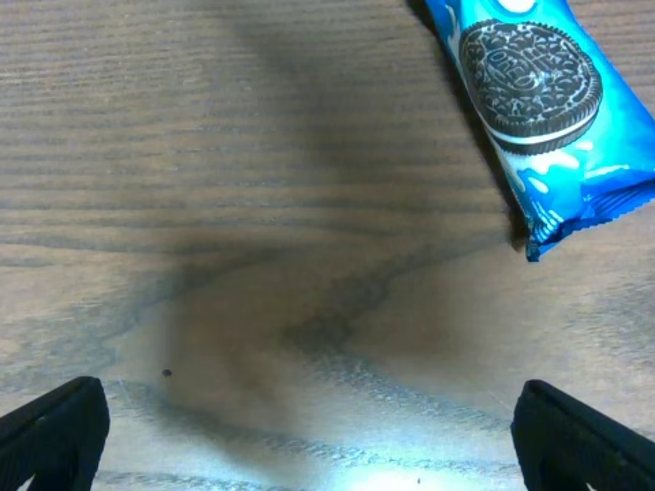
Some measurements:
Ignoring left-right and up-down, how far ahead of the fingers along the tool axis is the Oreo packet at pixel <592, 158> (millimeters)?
56 millimeters

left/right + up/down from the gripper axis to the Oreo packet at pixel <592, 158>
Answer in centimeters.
right 8.4 centimeters; up 3.9 centimeters

